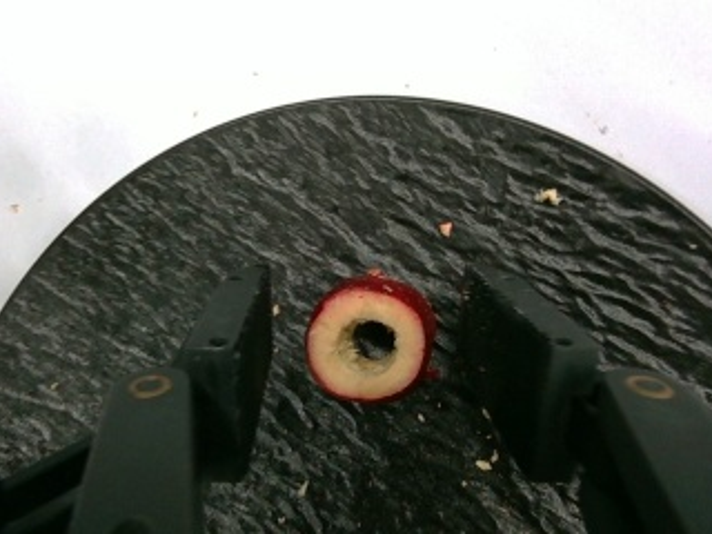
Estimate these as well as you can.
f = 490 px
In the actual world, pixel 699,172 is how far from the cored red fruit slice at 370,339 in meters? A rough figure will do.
around 0.10 m
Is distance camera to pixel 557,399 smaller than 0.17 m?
yes
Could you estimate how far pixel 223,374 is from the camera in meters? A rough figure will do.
around 0.07 m
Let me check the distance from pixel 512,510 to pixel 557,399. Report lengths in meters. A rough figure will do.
around 0.06 m
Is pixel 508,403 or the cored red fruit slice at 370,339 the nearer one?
pixel 508,403
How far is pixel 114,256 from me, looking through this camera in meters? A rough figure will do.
around 0.13 m
